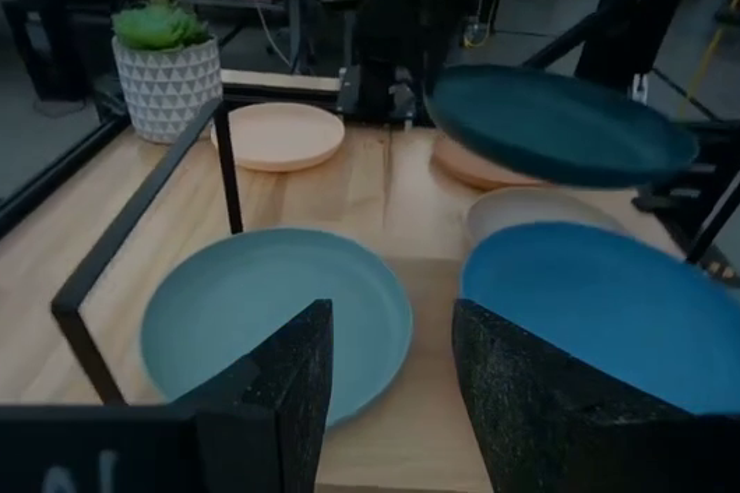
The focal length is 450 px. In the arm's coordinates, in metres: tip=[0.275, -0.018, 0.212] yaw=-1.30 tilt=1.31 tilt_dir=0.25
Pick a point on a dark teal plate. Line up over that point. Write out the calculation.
Dark teal plate: at (546, 123)
Going straight down, the gripper lands: below the image
Gap right in the image ≈ 0.137 m
Gap up in the image ≈ 0.260 m
Image right, in the arm's axes = (cos(yaw), sin(yaw)) = (cos(-1.30), sin(-1.30)) = (0.267, -0.964)
Image up, in the arm's axes = (-sin(yaw), cos(yaw)) = (0.964, 0.267)
Move = gap right · image right + gap up · image up = 0.137 · (0.267, -0.964) + 0.260 · (0.964, 0.267) = (0.287, -0.063) m
New position = tip + move = (0.275, -0.018) + (0.287, -0.063) = (0.562, -0.081) m
Length of the move = √(0.287² + (-0.063)²) = 0.294 m
Lined up before the move (within 0.02 m)? 0.294 ≥ 0.02, so no
